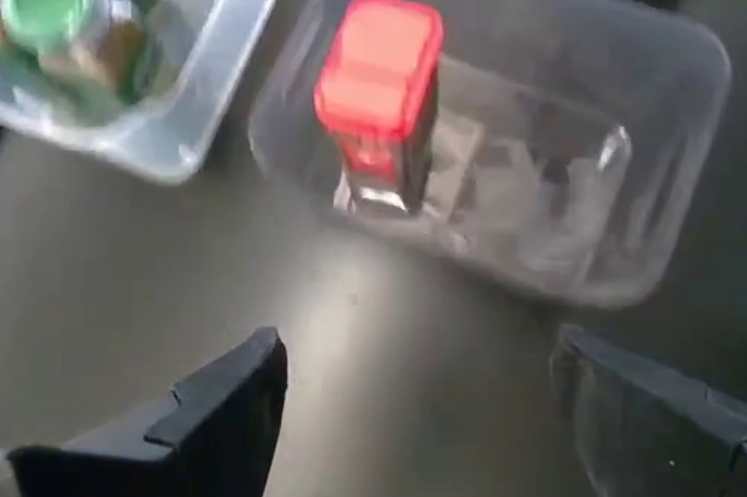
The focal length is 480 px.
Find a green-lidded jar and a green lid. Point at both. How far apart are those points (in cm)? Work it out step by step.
Green-lidded jar: pixel (87, 34), depth ≈ 21.5 cm
Green lid: pixel (43, 18), depth ≈ 20.8 cm
Offset in the image plane ≈ 1.5 cm
Depth offset = 21.5 − 20.8 = 0.7 cm
Total distance = √(offset in the image plane² + depth offset²) = √(1.5² + 0.7²) = 1.7 cm
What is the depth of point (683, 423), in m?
0.065
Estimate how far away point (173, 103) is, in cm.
26.4
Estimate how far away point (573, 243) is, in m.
0.284
